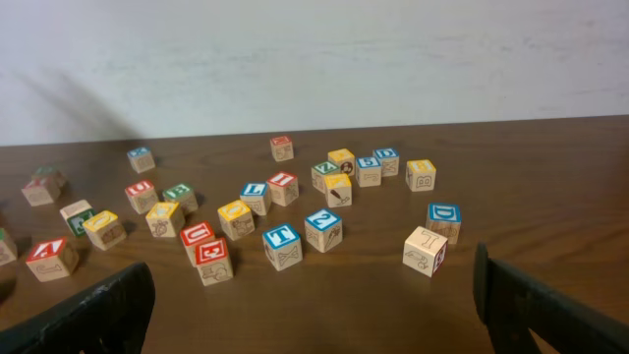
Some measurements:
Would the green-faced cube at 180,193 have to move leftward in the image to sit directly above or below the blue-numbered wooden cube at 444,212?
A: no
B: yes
A
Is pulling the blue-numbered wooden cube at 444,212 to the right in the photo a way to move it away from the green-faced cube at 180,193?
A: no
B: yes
B
